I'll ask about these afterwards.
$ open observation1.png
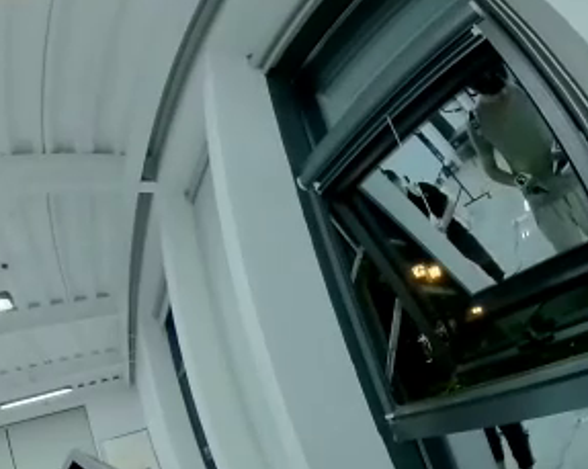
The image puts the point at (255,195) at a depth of 99 centimetres.
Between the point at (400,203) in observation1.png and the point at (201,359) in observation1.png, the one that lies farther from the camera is the point at (201,359) in observation1.png.
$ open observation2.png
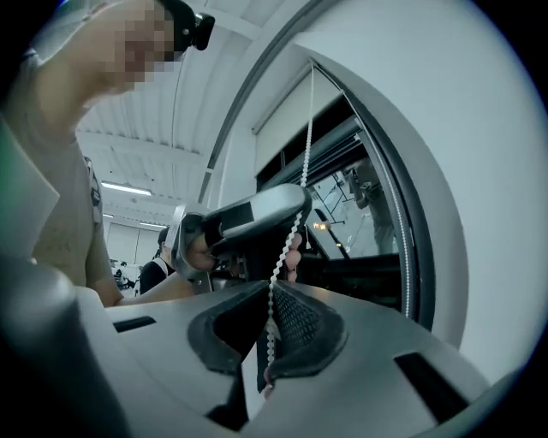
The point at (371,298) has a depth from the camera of 58 centimetres.
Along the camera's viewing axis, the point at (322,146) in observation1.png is 102 centimetres out.
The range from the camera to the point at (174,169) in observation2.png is 195 centimetres.
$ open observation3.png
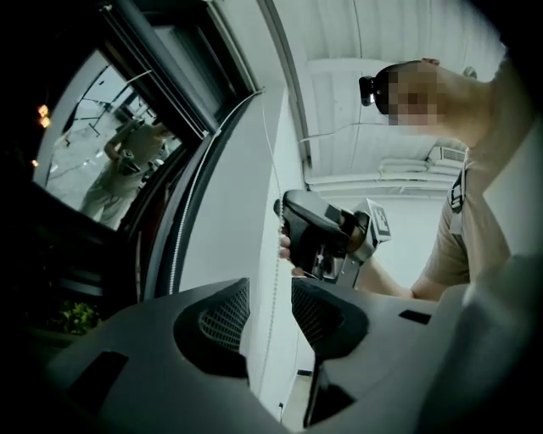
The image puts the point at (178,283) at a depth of 28 centimetres.
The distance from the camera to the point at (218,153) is 45 centimetres.
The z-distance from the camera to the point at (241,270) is 25 centimetres.
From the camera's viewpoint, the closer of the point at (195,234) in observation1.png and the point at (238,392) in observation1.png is the point at (238,392) in observation1.png.
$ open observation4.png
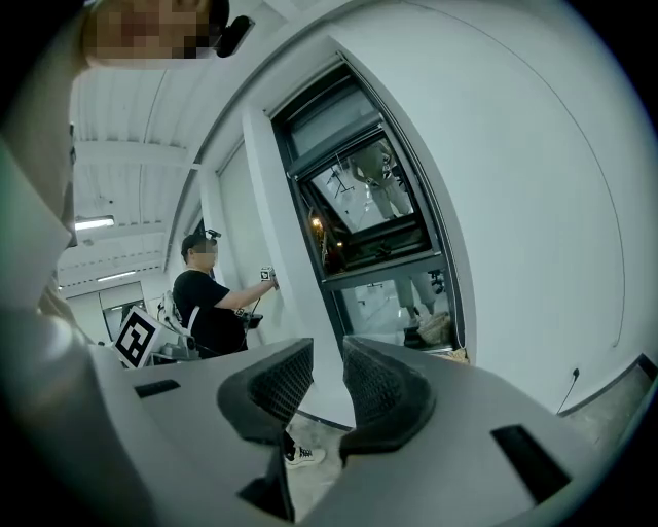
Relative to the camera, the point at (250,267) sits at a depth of 131 centimetres.
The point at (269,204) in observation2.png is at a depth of 10 centimetres.
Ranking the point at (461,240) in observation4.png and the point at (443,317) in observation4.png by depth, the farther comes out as the point at (443,317) in observation4.png.
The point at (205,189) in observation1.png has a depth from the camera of 181 centimetres.
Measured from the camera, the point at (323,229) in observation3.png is 16 centimetres away.
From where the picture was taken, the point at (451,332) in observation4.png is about 83 centimetres away.
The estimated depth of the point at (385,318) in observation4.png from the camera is 118 centimetres.
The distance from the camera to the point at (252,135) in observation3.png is 45 centimetres.
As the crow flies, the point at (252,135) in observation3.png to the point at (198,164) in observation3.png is 23 centimetres.
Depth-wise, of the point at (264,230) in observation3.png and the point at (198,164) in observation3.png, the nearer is the point at (264,230) in observation3.png.
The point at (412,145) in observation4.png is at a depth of 57 centimetres.
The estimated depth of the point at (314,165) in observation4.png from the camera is 93 centimetres.
